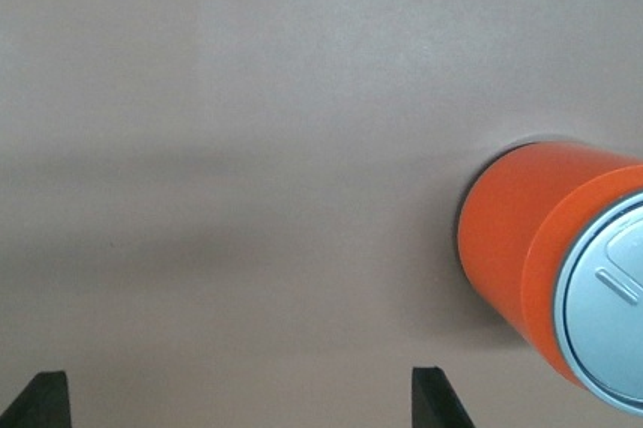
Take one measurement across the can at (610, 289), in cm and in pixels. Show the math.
True span ~ 16.3 cm
Endpoints: (587, 388), (641, 160)
Span in pixels = sqrt((641 - 587)**2 + (388 - 160)**2) = 234 px
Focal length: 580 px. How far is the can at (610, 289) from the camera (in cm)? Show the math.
Distance from the camera = focal length * true span / span in pixels = 580 * 16.3 / 234 = 40.4 cm
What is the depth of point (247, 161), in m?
0.58
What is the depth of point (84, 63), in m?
0.57
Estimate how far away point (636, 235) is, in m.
0.38
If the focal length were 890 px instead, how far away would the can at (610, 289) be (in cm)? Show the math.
Distance from the camera = focal length * true span / span in pixels = 890 * 16.3 / 234 = 62.0 cm
